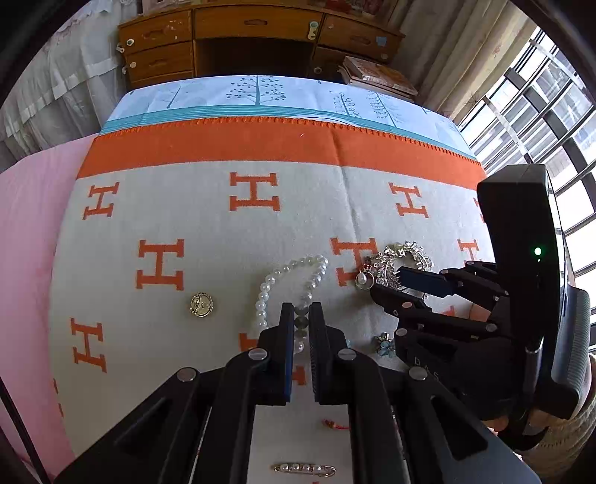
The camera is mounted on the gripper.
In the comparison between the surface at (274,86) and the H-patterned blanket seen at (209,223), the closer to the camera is the H-patterned blanket seen at (209,223).
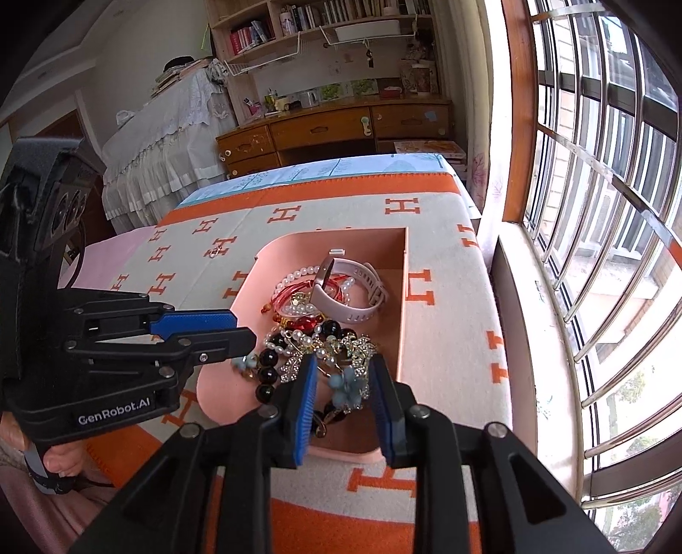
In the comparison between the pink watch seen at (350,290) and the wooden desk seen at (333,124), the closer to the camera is the pink watch.
